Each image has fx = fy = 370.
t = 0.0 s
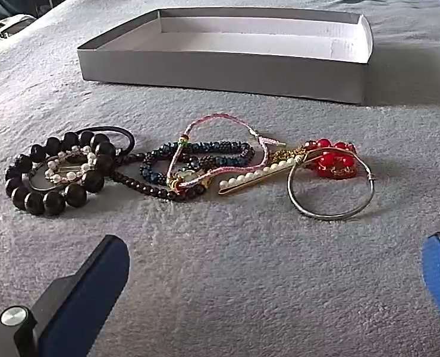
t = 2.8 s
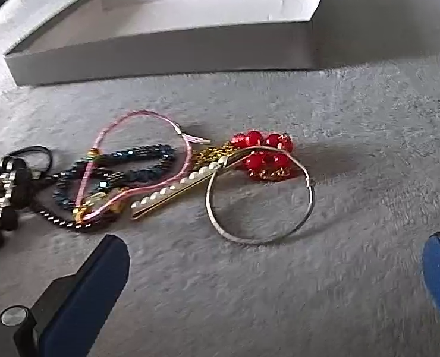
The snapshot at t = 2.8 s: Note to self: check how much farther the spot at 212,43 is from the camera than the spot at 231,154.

5.4 cm more distance.

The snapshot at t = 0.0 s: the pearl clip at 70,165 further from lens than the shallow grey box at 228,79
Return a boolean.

false

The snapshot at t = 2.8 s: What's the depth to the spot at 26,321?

Looks like 7.2 cm.

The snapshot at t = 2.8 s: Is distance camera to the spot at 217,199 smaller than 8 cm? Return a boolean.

false

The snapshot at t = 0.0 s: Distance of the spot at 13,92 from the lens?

Estimated at 38.3 cm.

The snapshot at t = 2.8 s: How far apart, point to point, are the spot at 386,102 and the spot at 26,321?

It comes to 20.9 cm.

